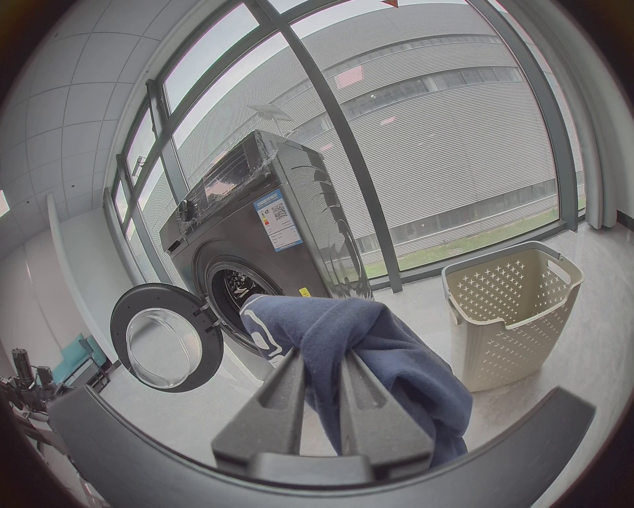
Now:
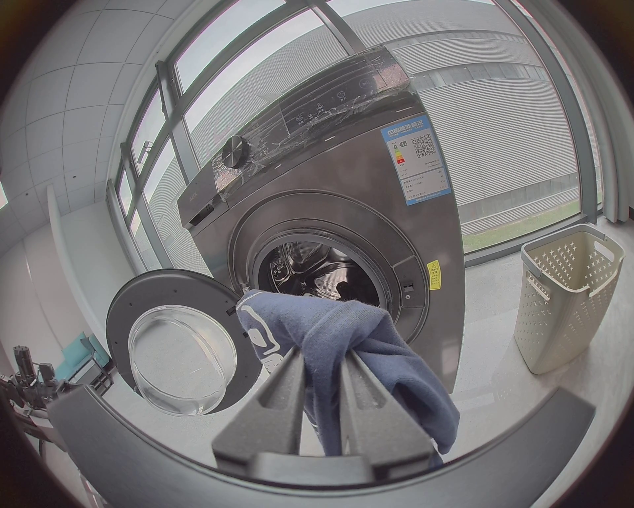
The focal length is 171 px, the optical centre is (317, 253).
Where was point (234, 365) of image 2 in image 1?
[200, 354]
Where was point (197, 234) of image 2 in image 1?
[173, 257]
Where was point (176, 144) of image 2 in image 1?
[165, 162]
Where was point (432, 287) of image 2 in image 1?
hidden
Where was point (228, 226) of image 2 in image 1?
[190, 255]
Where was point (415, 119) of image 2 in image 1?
[272, 193]
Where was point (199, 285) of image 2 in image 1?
[174, 294]
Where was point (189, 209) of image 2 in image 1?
[166, 240]
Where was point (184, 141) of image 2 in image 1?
[172, 159]
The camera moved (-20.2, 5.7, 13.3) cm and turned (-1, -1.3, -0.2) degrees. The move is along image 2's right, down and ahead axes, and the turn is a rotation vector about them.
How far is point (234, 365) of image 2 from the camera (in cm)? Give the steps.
Same point in image 1: (200, 354)
Lens distortion: too large to triangulate
Estimated depth ≈ 39.4 cm
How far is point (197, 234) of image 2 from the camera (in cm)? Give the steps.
Same point in image 1: (173, 257)
Lens distortion: too large to triangulate
Estimated depth ≈ 40.4 cm
